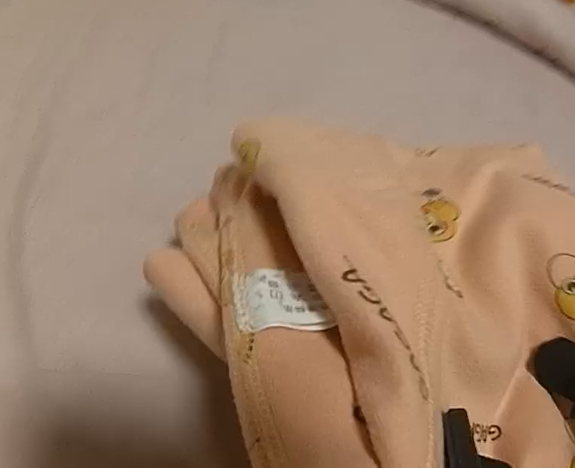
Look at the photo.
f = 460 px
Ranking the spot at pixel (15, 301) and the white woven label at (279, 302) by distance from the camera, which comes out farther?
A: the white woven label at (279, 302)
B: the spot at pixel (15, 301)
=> B
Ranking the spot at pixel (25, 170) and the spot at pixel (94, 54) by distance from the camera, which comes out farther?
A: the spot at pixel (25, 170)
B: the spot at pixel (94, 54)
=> B
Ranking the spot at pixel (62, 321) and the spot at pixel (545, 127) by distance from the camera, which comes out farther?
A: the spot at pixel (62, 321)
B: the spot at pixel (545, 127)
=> B
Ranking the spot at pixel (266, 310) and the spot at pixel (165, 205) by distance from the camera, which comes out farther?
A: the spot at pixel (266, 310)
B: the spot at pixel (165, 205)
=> B
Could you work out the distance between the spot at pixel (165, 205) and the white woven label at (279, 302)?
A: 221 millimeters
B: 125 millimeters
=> B
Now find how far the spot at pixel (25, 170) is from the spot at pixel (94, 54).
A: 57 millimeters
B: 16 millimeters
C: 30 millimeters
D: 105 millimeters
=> D
